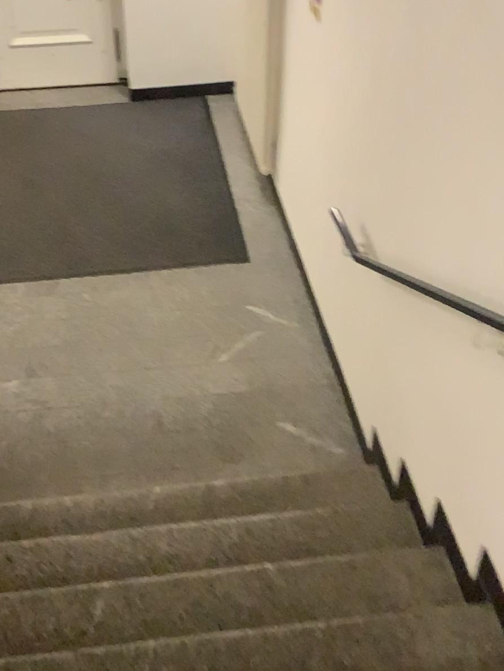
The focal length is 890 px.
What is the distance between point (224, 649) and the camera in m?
2.33

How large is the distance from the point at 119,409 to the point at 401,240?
153cm

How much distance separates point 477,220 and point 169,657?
1.35 metres

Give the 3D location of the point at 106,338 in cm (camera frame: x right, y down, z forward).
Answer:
(-68, 1, 414)

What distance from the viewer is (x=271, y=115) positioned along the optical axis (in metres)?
4.86

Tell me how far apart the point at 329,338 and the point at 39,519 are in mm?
1472

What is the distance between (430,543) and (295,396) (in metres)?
1.21

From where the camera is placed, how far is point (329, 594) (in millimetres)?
2584

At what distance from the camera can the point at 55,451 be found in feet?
11.6

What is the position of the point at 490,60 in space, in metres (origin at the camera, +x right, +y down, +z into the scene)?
(0.55, -0.63, 2.07)

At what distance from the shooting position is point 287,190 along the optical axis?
15.3ft

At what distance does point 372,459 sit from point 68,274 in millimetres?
1891

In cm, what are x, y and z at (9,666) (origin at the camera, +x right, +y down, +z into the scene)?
(-62, 85, 229)

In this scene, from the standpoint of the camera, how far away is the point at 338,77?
10.8 feet

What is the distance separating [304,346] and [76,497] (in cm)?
136

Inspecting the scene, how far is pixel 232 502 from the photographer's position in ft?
10.5

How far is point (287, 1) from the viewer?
14.0 feet

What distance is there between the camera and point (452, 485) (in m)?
2.55
